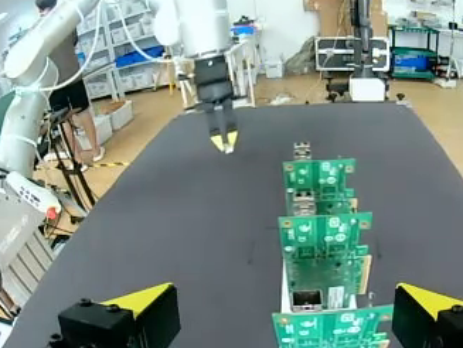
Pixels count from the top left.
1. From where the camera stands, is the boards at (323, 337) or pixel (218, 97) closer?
The boards at (323, 337) is the nearer one.
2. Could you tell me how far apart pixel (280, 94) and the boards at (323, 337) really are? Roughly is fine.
I get 315 centimetres.
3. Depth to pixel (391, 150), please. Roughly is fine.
I'd say 52 centimetres.
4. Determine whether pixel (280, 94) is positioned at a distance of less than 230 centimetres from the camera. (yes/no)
no
